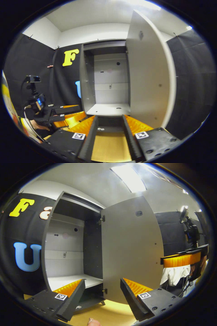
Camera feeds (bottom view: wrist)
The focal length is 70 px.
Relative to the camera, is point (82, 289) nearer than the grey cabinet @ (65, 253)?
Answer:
Yes.
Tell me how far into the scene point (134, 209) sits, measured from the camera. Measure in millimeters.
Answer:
That's 354 millimeters.
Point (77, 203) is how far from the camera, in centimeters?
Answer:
36.3 centimeters, roughly.
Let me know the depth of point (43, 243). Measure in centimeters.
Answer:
Depth: 18.8 centimeters.
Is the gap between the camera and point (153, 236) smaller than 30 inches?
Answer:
Yes.
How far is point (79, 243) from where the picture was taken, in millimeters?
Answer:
The camera is 621 millimeters from point (79, 243).
